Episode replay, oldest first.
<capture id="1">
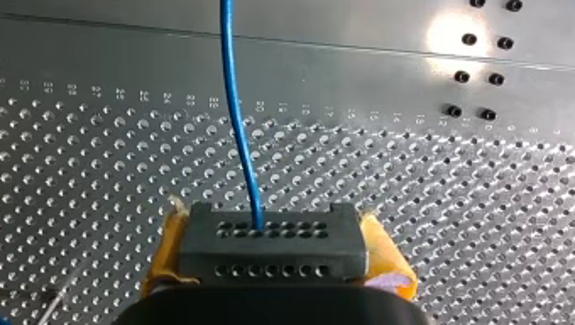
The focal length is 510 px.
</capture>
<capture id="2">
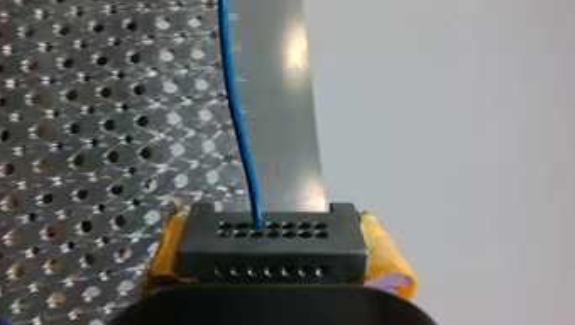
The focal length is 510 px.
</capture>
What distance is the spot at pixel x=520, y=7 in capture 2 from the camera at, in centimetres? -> 38
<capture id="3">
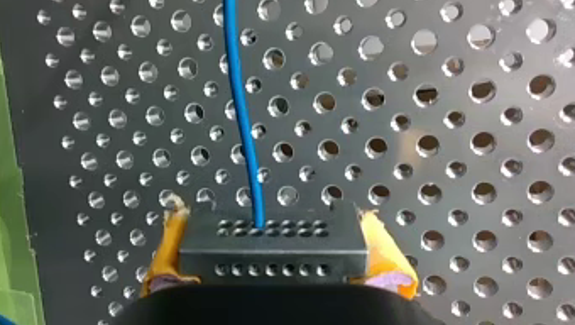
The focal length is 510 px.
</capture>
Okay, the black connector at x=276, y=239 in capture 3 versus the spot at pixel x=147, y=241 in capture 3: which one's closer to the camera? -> black connector at x=276, y=239 in capture 3
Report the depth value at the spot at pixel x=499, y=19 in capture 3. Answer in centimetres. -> 19
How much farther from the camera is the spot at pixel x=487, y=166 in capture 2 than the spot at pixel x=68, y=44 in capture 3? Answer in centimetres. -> 14
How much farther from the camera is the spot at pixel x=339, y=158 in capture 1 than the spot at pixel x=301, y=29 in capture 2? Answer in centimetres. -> 12
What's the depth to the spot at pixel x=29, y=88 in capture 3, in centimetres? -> 25
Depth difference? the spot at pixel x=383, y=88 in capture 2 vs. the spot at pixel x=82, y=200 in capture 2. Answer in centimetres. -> 5
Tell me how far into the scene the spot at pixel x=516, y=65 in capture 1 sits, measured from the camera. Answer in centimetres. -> 44
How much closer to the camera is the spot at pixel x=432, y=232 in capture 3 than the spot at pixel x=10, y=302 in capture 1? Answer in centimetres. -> 27
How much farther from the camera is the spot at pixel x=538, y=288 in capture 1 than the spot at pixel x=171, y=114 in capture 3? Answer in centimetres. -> 28
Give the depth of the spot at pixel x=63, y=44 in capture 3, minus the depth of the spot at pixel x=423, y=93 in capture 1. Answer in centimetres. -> -20
